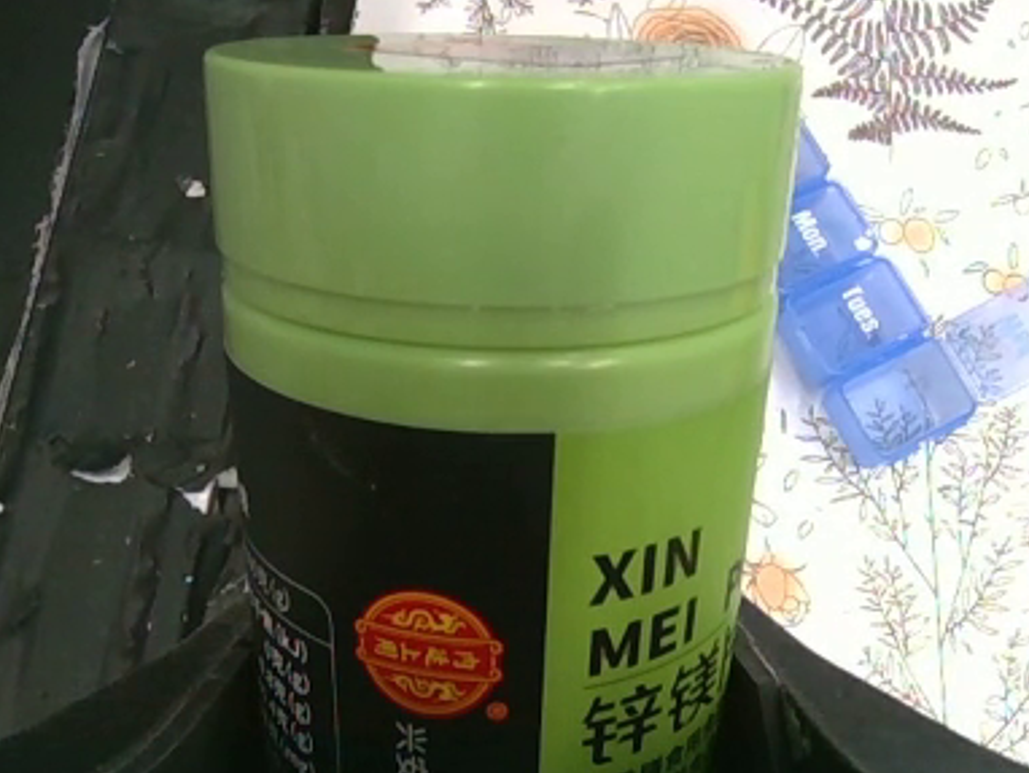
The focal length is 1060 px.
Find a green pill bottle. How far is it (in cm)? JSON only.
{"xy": [499, 243], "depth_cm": 7.0}
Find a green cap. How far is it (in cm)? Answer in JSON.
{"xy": [435, 189], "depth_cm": 6.9}
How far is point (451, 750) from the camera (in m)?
0.089
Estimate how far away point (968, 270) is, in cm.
34.9
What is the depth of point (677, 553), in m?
0.086
